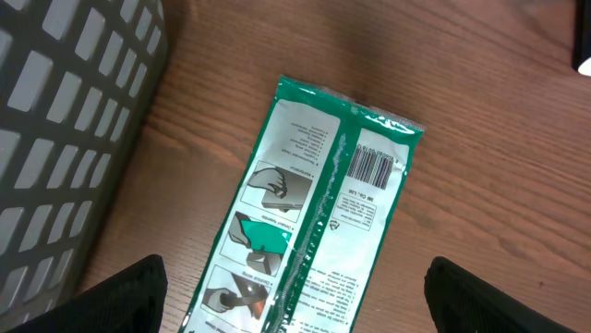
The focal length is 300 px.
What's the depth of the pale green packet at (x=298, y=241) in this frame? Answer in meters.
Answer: About 0.251 m from the camera.
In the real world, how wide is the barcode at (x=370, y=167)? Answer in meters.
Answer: Something like 0.036 m.
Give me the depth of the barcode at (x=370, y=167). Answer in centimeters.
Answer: Maybe 26.2 cm.
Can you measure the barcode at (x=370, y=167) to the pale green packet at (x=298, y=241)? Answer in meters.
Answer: That's roughly 0.089 m.
